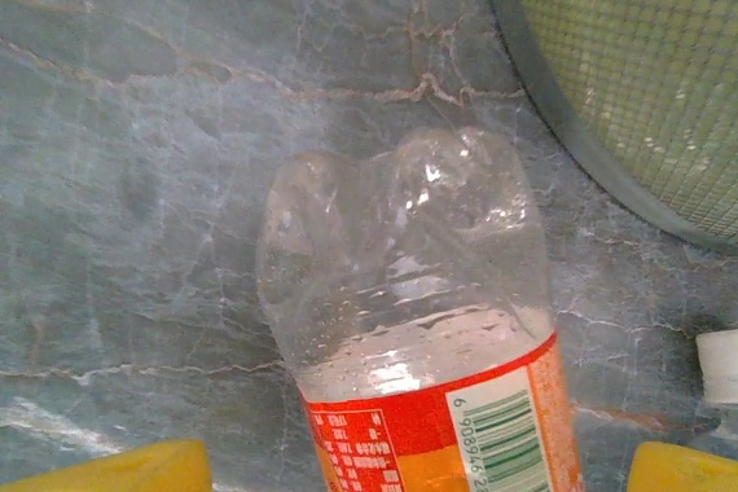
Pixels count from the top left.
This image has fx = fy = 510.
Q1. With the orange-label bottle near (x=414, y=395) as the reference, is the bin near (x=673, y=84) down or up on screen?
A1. up

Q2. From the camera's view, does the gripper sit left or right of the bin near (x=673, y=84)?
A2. left

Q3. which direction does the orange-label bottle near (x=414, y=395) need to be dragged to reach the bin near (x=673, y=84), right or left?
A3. right

